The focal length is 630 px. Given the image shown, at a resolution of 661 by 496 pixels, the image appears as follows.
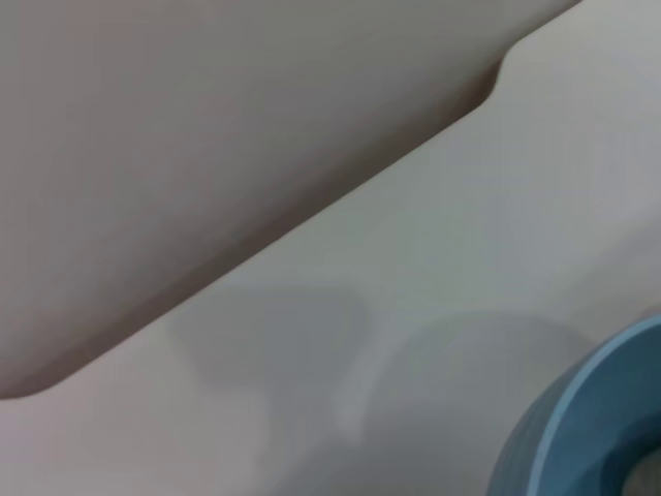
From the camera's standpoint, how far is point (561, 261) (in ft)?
1.15

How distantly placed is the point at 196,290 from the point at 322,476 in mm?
150

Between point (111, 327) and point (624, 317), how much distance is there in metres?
0.28

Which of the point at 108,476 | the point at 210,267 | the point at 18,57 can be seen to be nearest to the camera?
the point at 18,57

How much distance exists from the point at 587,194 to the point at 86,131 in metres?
0.28

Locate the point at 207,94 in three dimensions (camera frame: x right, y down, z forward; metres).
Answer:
(-0.052, -0.070, 0.284)

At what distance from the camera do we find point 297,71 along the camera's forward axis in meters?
0.31

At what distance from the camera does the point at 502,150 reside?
0.39m

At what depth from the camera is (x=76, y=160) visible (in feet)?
0.86

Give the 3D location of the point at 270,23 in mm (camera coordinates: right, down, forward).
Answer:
(-23, -100, 278)

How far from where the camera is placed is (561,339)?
329mm

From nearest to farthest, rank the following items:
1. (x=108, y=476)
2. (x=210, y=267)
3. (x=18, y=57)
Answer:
1. (x=18, y=57)
2. (x=108, y=476)
3. (x=210, y=267)

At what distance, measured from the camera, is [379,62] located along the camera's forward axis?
35.4 cm

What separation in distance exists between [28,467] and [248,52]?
0.727 ft

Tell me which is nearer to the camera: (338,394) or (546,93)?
(338,394)

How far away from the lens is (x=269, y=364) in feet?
1.07

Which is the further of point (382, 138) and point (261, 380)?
point (382, 138)

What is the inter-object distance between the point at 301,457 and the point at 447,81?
258mm

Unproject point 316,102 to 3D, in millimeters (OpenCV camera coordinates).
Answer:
(-4, -80, 342)

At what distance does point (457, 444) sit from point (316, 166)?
0.18 meters

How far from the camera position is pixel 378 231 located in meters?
0.36

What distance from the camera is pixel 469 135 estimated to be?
0.40 metres

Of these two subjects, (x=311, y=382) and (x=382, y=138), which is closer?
(x=311, y=382)
